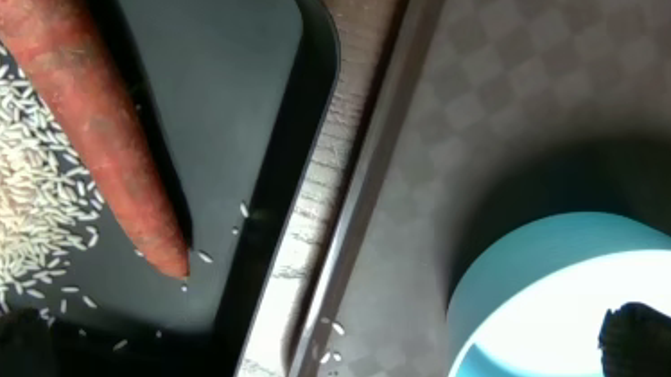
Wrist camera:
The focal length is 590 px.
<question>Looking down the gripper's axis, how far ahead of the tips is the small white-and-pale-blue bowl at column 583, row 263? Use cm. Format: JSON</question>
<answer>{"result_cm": 7.3}</answer>
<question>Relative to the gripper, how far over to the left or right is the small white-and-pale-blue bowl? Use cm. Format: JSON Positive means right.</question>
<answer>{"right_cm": 8.1}</answer>
